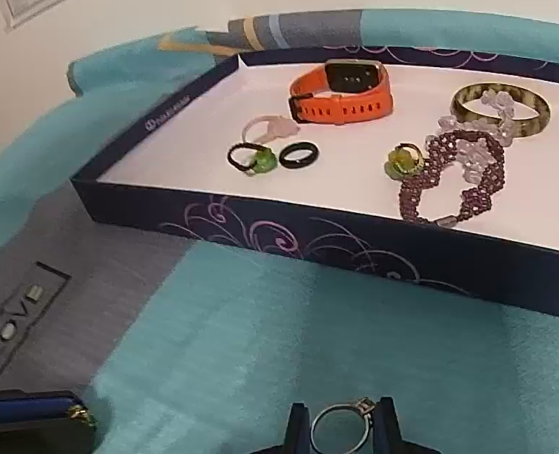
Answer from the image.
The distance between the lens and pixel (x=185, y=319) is 18 cm.
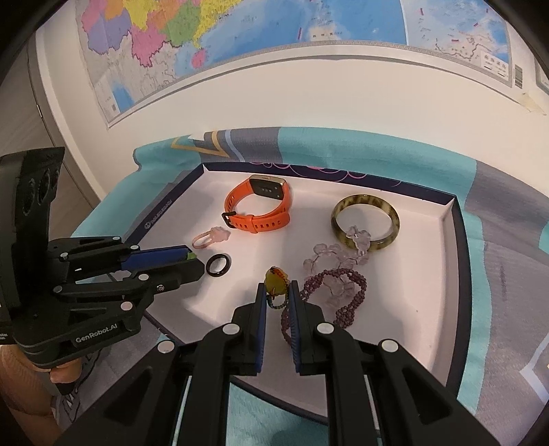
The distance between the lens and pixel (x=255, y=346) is 7 cm.
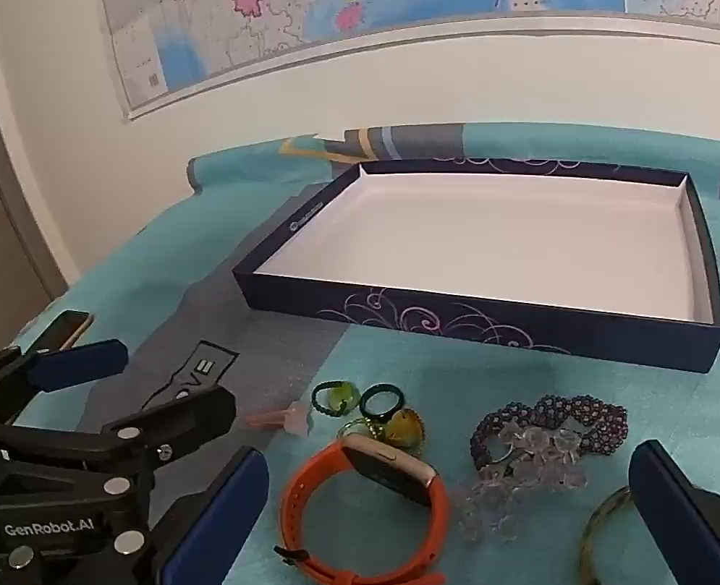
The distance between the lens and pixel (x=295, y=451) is 20 cm.
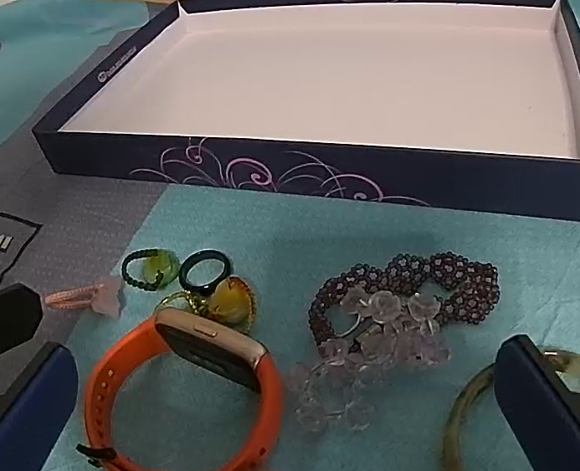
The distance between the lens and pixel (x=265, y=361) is 15 cm.
